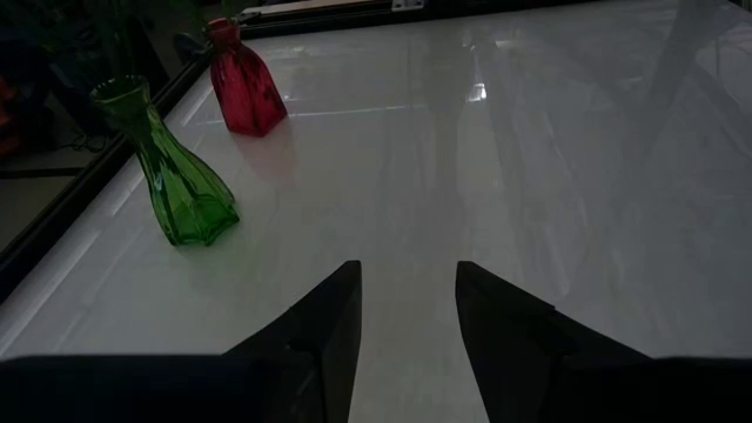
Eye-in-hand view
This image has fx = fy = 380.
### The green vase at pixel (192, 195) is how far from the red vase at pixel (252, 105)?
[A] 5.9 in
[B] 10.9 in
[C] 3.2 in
[A] 5.9 in

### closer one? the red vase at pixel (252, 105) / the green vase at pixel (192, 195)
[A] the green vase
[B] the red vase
[A] the green vase

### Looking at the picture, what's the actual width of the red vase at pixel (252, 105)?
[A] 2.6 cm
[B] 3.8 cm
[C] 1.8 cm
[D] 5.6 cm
[D] 5.6 cm

